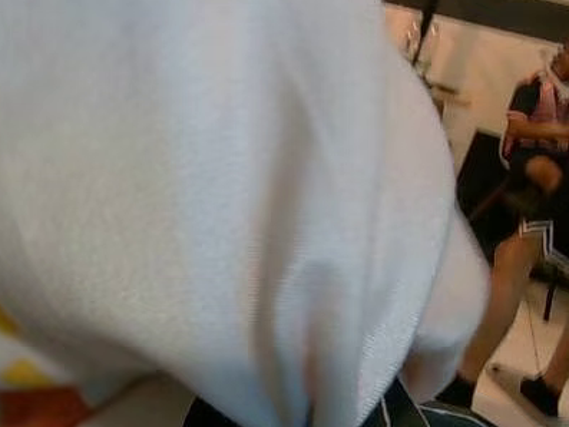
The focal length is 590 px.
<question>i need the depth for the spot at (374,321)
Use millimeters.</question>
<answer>68 mm.</answer>
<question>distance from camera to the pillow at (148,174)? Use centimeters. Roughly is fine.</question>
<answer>7 cm.</answer>
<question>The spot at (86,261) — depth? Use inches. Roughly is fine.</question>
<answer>3 in.</answer>
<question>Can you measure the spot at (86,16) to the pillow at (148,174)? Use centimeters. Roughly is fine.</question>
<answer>3 cm.</answer>
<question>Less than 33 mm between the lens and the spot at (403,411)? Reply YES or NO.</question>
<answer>NO.</answer>
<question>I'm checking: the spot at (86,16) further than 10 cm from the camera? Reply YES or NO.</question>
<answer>NO.</answer>
